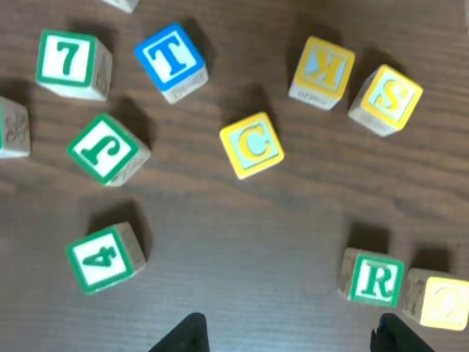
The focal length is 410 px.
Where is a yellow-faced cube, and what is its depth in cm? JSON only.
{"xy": [252, 146], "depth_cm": 23.6}
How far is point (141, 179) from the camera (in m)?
0.26
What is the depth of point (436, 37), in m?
0.28
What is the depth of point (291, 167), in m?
0.27
